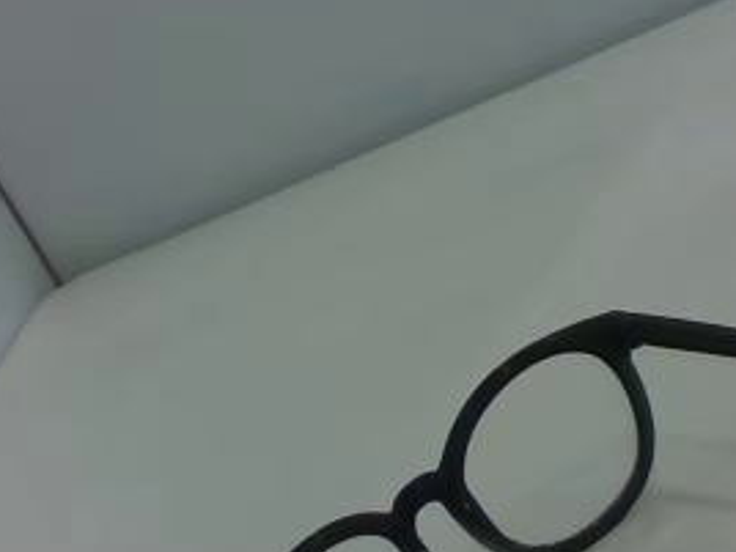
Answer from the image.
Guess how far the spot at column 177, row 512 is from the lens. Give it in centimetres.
56.9 centimetres.
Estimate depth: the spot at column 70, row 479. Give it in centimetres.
64.0 centimetres.
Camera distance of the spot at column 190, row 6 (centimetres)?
81.0 centimetres.
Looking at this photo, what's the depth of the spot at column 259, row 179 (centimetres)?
84.4 centimetres.
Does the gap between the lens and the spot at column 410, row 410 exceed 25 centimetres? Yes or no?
Yes.
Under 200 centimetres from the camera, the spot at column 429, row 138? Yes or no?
Yes.
